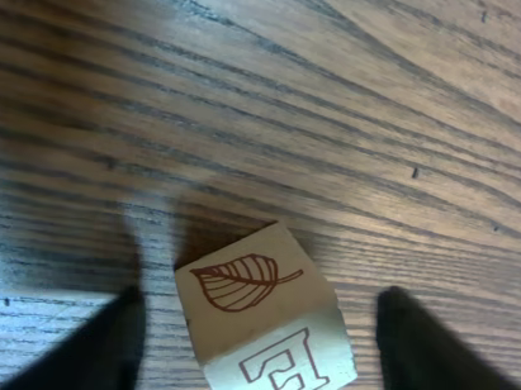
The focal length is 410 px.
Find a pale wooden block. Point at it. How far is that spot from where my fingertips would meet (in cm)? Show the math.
Where the fingertips would meet: at (253, 308), depth: about 9.5 cm
Pale wooden block: at (254, 289), depth: about 8.8 cm
Ahead = object depth - fingertip depth = 8.8 - 9.5 = -0.7 cm
Right of the fingertips: about 0.0 cm
Down from the fingertips: about -0.7 cm
Total distance = sqrt(ahead^2 + right^2 + down^2) = sqrt((-0.7)^2 + 0.0^2 + (-0.7)^2) = 1.0 cm
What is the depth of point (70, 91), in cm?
8.0
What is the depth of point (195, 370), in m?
0.118
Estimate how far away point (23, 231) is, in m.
0.086
